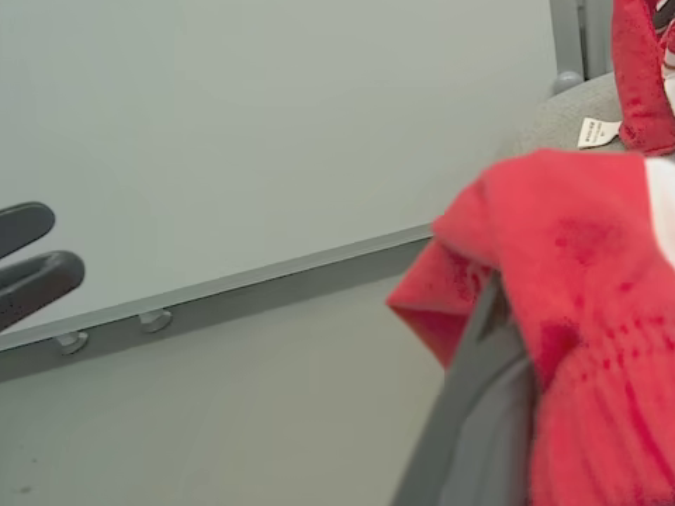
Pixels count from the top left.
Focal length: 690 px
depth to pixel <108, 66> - 746 millimetres
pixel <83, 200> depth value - 828 millimetres
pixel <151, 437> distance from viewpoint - 835 millimetres
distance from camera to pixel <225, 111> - 775 millimetres
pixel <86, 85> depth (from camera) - 756 millimetres
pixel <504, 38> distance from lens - 731 millimetres
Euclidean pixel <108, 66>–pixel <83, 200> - 156 millimetres
